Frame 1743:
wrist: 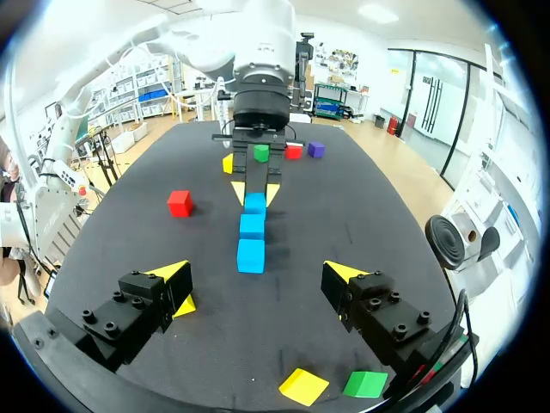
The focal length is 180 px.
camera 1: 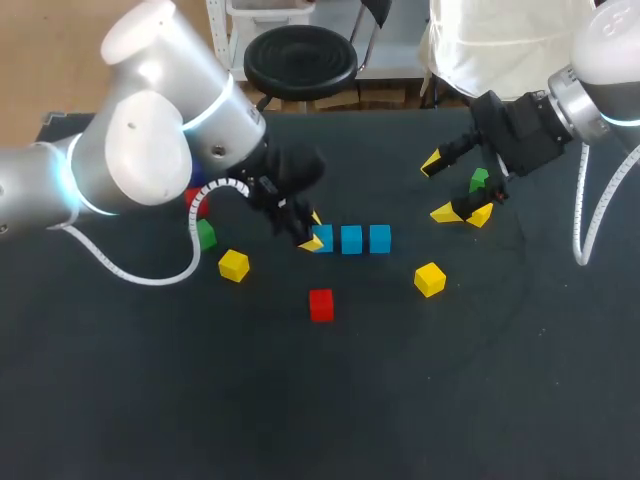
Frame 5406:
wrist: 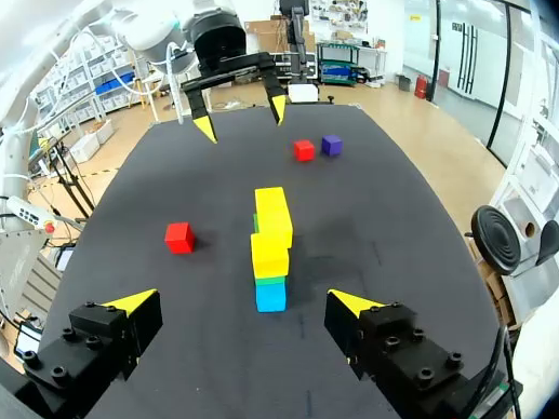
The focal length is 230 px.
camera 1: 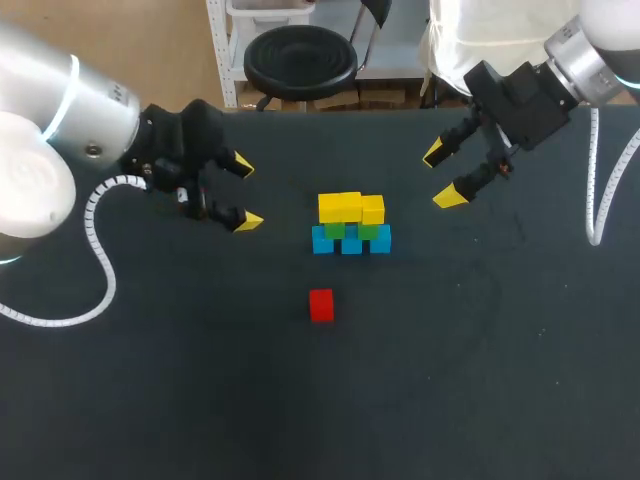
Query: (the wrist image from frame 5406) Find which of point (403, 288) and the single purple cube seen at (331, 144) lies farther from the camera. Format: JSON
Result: {"result": "single purple cube seen at (331, 144)"}
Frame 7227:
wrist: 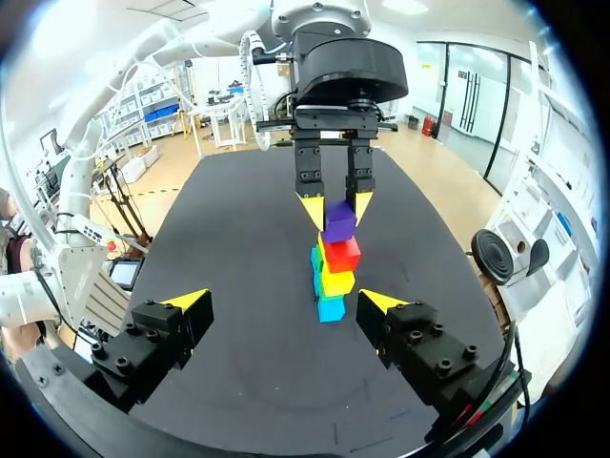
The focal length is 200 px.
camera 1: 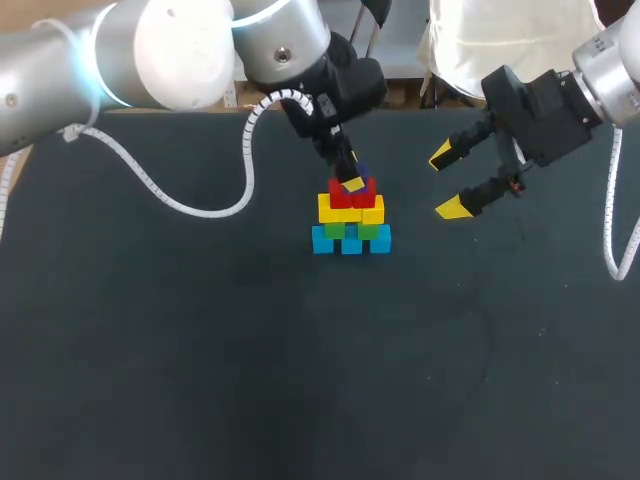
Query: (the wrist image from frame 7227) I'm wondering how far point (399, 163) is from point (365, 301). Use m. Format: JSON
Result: {"result_m": 2.758}
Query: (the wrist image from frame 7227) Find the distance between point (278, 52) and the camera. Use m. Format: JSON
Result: {"result_m": 0.130}
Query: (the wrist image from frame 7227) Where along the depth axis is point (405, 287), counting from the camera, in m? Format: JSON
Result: {"result_m": 0.282}
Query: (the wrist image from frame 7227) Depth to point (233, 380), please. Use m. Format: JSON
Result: {"result_m": 0.190}
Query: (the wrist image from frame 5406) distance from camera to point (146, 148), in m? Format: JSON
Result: {"result_m": 0.511}
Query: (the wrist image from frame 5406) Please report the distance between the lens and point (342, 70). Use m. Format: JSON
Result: {"result_m": 3.520}
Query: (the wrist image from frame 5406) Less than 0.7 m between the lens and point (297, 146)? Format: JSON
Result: {"result": true}
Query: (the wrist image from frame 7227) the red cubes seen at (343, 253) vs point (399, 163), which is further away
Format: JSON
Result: {"result": "point (399, 163)"}
